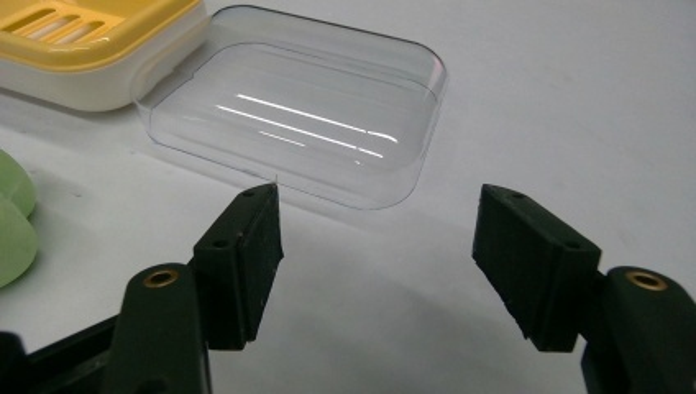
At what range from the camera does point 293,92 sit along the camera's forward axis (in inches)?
7.35

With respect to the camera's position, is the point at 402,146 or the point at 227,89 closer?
the point at 402,146

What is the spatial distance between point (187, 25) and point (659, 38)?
12.13 inches

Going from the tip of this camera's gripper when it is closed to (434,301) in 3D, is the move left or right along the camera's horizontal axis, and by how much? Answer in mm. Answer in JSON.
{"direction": "right", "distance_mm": 21}

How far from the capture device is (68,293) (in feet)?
0.38

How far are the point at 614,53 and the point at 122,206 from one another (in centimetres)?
29.6

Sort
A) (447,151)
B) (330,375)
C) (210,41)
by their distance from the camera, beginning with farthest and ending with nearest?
(210,41) > (447,151) > (330,375)

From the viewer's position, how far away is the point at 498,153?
6.57 inches

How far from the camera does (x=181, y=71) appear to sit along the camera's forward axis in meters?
0.18

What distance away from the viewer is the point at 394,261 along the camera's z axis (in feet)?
0.42

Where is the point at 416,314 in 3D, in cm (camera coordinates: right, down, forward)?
(2.3, 3.9, 11.8)

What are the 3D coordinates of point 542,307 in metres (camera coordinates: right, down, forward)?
(0.039, 0.022, 0.071)

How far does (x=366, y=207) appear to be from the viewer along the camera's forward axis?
0.471 feet

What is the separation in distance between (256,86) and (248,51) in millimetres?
34

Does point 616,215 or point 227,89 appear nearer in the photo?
point 616,215

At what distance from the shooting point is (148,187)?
0.474ft

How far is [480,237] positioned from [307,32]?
7.25 inches

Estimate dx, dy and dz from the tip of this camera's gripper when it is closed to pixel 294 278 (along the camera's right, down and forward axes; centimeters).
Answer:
(-2.7, 2.2, 1.1)

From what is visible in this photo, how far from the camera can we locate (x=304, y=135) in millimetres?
167

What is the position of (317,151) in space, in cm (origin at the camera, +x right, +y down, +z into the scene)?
(-1.3, -2.0, 16.1)

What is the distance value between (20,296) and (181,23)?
13.5 cm

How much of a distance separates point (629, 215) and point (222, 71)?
0.21 m

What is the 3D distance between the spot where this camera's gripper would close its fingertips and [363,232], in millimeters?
25

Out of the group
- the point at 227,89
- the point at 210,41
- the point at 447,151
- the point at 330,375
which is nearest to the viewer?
the point at 330,375

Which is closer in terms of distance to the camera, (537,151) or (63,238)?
(63,238)

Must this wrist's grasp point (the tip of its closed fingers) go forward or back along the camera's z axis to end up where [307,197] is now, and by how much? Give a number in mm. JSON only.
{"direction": "forward", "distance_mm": 33}

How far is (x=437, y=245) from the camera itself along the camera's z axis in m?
0.13
